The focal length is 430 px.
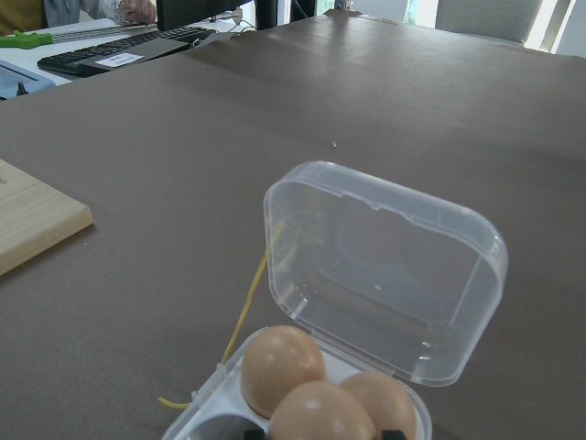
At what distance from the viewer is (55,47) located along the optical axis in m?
1.084

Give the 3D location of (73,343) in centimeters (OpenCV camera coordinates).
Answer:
(-13.6, 7.4, 26.2)

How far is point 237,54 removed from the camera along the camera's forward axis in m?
0.761

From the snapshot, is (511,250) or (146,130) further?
(146,130)

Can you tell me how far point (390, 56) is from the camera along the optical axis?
0.821 metres

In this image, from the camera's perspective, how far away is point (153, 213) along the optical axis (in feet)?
1.224

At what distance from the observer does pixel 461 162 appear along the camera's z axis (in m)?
0.487

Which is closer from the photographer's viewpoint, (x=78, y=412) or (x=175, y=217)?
(x=78, y=412)

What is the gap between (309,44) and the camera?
849 mm

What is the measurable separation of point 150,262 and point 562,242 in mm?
352

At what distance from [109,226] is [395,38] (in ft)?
2.611

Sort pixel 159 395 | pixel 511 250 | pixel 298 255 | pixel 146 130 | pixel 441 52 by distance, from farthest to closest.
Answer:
1. pixel 441 52
2. pixel 146 130
3. pixel 511 250
4. pixel 159 395
5. pixel 298 255

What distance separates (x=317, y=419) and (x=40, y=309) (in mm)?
220

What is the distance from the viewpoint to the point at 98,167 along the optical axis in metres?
0.428

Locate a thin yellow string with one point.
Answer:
(244,313)

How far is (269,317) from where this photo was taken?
0.949ft

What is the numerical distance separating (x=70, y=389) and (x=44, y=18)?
1.421 metres

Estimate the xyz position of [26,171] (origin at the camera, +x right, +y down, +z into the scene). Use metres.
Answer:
(-0.259, -0.049, 0.412)
